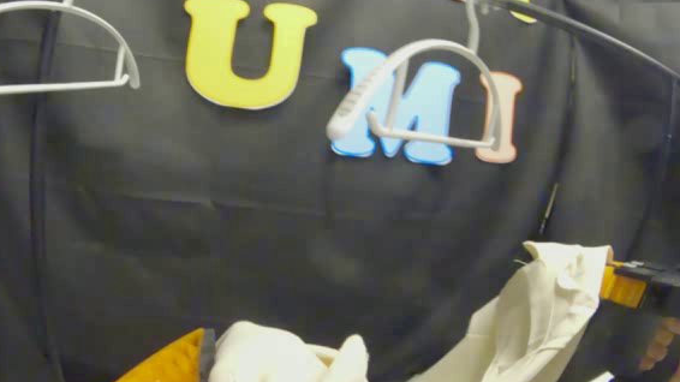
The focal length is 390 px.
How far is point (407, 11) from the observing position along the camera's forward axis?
3.246 ft

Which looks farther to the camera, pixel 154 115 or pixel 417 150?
pixel 417 150

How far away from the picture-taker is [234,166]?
936 millimetres

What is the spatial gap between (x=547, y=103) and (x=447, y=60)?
0.46 meters

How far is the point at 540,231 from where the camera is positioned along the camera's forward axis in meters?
1.41

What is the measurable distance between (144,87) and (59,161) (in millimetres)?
313

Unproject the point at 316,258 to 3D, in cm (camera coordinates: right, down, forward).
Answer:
(-5.9, 22.1, 109.3)

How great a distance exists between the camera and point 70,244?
823mm

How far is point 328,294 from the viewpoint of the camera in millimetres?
1145

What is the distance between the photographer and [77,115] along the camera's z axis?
0.75m

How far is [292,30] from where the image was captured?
890 millimetres

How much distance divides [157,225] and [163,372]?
89.2 centimetres

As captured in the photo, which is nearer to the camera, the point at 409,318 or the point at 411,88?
the point at 411,88

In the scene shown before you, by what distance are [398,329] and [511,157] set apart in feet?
2.53

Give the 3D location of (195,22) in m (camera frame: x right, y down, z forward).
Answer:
(-0.332, -0.465, 0.796)

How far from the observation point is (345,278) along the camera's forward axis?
1148 millimetres

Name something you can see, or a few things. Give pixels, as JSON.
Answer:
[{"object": "cream garment", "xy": [510, 357]}]

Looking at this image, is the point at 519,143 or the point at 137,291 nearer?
the point at 137,291
